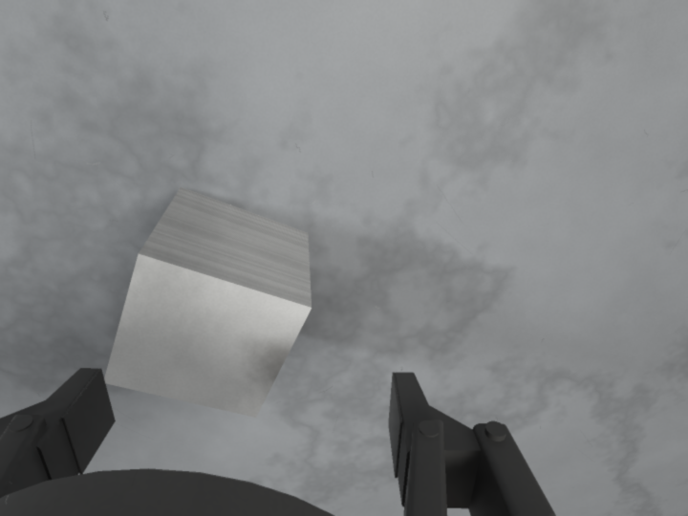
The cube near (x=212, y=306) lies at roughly 0.143 m from the camera.
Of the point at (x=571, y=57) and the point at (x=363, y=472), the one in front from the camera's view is the point at (x=571, y=57).
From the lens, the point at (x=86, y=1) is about 0.146 m away.
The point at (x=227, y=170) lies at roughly 0.178 m from the camera.
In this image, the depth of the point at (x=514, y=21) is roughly 0.161 m.
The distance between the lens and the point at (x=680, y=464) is 0.313 m.
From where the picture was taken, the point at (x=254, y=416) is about 0.170 m away.
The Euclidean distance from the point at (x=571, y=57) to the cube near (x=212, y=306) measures 0.161 m.
